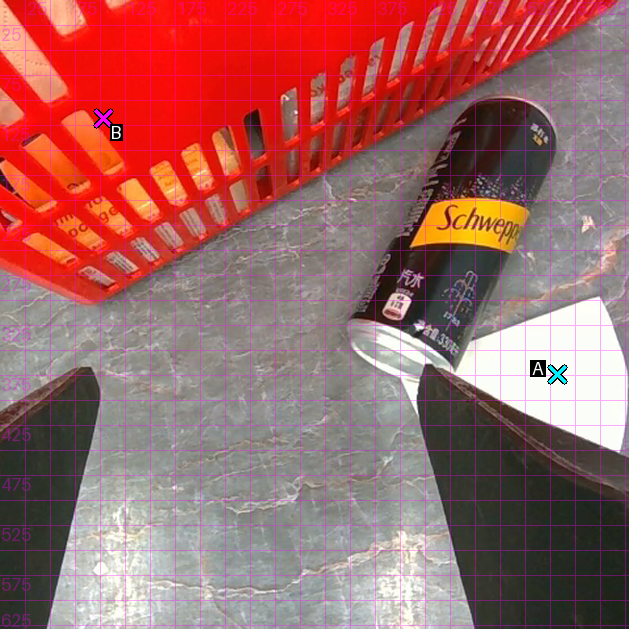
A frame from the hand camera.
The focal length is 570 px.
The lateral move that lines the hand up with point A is 157 mm right.
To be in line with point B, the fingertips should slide 51 mm left.
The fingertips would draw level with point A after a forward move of 81 mm.
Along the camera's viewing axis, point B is 189 mm out.
